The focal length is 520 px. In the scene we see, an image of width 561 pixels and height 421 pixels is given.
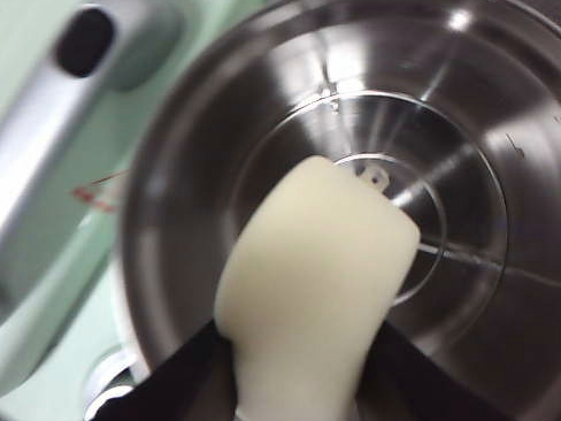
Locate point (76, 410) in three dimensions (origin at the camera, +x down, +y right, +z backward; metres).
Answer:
(0.092, -0.094, -0.247)

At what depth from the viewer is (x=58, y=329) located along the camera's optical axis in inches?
9.46

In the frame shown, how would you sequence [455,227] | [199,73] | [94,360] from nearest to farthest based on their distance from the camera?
[199,73] < [455,227] < [94,360]

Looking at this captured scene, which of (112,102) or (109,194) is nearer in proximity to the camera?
(112,102)

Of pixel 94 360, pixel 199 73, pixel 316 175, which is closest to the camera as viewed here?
pixel 316 175

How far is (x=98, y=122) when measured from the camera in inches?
7.58

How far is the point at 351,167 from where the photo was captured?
0.678 feet

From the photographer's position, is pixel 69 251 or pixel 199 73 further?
pixel 69 251

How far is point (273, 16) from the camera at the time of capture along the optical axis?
15.2 cm

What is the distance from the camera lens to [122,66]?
17.3cm

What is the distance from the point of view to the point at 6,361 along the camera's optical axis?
0.717 feet

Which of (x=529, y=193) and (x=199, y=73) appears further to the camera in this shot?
(x=529, y=193)

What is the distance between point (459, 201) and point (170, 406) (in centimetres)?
15.1

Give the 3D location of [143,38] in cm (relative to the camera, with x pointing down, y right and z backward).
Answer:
(-5.8, -4.6, -17.5)

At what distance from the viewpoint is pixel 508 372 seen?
0.559 ft

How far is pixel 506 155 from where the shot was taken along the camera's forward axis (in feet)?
0.598

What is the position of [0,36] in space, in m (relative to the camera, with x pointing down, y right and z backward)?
(-0.068, -0.108, -0.203)

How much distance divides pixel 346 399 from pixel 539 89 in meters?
0.117

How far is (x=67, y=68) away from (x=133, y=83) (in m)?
0.029

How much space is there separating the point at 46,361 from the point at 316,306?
0.191m

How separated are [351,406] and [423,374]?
0.025 meters

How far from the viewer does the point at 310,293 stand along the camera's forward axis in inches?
4.06
